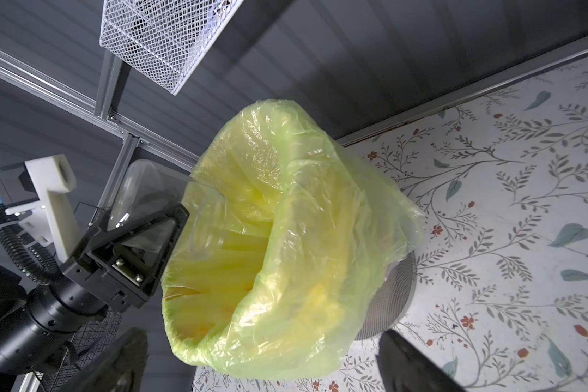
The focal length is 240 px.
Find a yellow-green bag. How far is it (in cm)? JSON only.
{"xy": [266, 303], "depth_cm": 16.2}
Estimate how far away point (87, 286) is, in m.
0.19
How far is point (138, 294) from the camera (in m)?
0.20
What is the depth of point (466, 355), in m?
0.28
